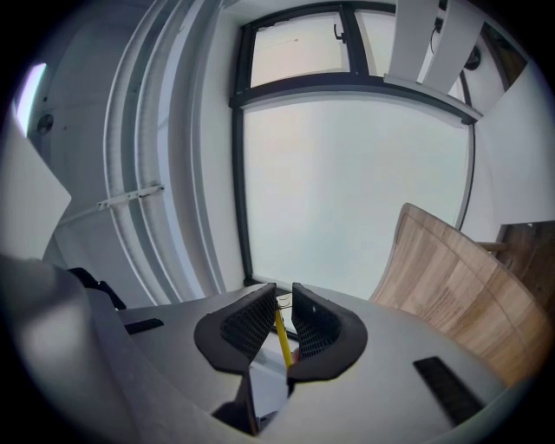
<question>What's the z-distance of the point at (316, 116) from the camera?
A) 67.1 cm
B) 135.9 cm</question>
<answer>A)</answer>
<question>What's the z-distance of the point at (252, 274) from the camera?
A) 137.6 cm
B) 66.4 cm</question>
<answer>A)</answer>
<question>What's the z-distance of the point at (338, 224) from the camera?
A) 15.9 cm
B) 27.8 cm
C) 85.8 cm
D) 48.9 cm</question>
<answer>C)</answer>
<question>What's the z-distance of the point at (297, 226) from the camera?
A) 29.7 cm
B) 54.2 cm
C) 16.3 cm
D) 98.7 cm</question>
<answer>D)</answer>
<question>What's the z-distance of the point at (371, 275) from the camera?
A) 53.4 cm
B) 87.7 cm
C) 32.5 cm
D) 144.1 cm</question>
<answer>B)</answer>
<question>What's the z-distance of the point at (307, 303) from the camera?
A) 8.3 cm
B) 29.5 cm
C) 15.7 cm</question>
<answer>A)</answer>
